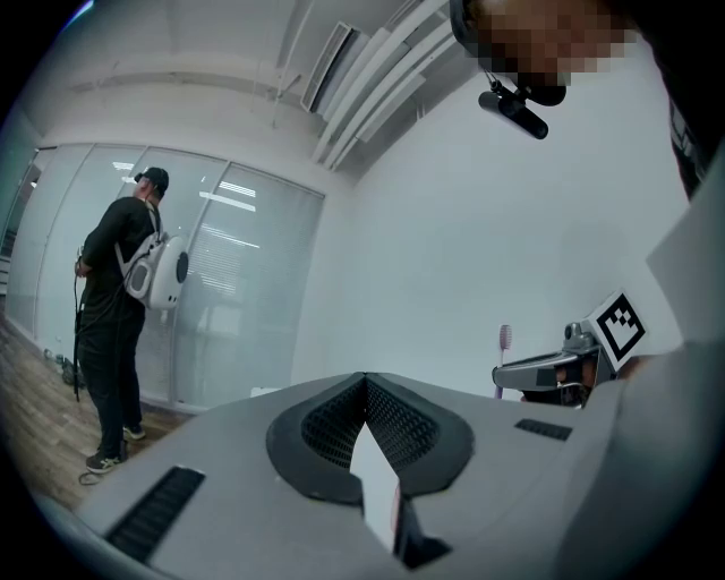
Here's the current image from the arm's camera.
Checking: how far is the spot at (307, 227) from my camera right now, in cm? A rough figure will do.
Looks like 160 cm.
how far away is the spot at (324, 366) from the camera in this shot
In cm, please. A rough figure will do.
Roughly 154 cm from the viewpoint.
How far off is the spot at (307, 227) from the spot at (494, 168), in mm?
roughly 1547 mm
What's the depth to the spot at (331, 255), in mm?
Roughly 1701 mm from the viewpoint.
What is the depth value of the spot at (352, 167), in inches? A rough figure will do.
It's about 75 in away.
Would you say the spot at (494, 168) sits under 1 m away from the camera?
yes
